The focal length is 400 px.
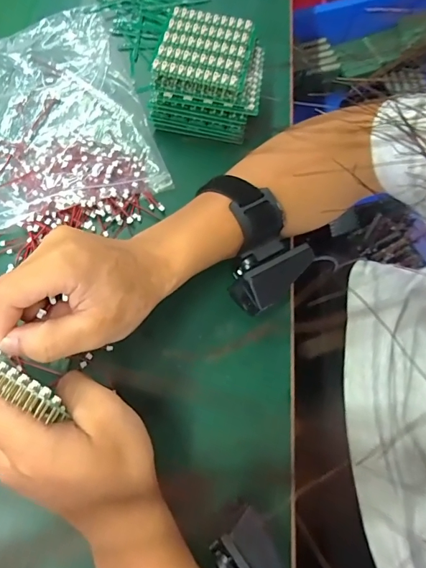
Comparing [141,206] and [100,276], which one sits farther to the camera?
[141,206]

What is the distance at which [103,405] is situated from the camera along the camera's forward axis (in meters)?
0.24

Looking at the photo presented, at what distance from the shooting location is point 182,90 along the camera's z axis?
12.76 inches

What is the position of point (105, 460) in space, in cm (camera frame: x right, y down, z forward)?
(-6.0, 8.9, 22.5)

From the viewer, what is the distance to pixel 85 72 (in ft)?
1.22

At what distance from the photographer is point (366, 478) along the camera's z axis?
477mm

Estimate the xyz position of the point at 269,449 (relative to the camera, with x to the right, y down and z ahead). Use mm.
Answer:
(34, 110, 319)

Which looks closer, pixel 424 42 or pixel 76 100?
pixel 76 100

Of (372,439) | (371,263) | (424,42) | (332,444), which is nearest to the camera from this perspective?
(372,439)

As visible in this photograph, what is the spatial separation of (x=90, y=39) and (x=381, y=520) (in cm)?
57.4

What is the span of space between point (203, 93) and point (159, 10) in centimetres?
17.8

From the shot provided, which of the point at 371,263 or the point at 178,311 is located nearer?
the point at 178,311

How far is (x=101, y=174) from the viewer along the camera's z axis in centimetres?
33.4

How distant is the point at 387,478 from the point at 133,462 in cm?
32.1

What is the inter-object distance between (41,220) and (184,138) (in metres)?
0.16

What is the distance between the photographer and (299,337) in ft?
2.20

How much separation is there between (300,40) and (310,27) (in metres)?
0.03

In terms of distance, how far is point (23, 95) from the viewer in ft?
1.17

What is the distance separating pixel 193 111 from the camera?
339 millimetres

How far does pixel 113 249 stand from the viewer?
0.785ft

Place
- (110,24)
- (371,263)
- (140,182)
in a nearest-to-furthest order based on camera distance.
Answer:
(140,182) < (110,24) < (371,263)

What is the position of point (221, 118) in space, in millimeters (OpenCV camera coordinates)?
(5, -152, 344)

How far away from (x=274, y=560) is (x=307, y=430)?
0.37 meters
